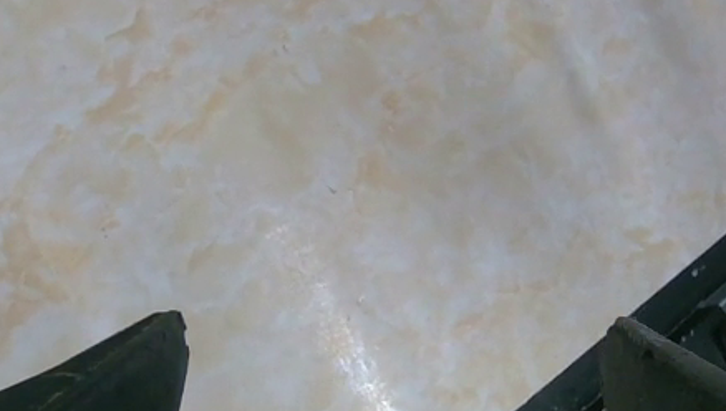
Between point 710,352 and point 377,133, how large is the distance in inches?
11.98

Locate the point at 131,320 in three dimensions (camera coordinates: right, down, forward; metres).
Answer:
(-0.117, 0.058, 0.363)

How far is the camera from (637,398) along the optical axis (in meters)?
0.124

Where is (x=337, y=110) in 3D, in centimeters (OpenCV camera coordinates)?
(-1.5, -5.7, 43.6)

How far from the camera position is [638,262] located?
1.691 ft

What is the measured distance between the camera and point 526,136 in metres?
0.494

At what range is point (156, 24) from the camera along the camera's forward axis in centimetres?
40.0

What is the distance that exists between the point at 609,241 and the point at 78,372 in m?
0.454

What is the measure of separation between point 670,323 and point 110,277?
0.395 meters

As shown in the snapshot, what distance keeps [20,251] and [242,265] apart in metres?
0.109

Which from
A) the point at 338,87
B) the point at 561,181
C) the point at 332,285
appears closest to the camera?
the point at 332,285

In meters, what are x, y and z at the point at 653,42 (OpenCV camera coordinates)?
(0.231, -0.129, 0.567)

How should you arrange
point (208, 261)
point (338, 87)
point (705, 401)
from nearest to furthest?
1. point (705, 401)
2. point (208, 261)
3. point (338, 87)

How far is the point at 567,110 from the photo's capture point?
514 millimetres

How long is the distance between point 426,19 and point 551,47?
103mm

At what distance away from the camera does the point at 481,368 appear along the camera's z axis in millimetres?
442

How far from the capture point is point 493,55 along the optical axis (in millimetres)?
495

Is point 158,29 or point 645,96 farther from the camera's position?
point 645,96

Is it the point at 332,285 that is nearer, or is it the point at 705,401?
the point at 705,401

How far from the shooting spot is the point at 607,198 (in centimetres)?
51.4

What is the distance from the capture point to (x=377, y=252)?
0.428 metres

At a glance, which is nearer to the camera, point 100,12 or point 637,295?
point 100,12

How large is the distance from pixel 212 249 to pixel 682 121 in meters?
0.388
